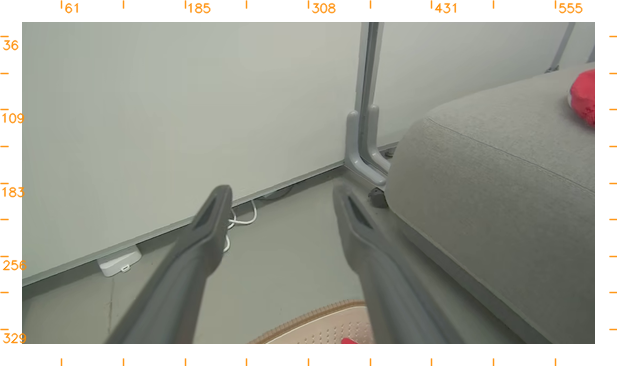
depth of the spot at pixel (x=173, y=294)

2.5 in

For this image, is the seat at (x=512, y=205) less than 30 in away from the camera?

yes

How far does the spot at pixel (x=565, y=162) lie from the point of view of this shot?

13.9 in

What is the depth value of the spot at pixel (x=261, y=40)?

21.3 in

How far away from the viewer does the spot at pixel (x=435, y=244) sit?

21.0 in

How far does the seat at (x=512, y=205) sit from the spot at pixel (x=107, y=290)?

32.7 in

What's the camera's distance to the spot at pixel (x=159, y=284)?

2.5 in

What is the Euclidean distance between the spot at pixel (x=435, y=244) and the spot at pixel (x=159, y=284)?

21.9 in

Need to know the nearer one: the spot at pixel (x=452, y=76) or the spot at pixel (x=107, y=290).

the spot at pixel (x=107, y=290)

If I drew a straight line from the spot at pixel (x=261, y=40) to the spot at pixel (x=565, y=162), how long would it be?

21.7 in

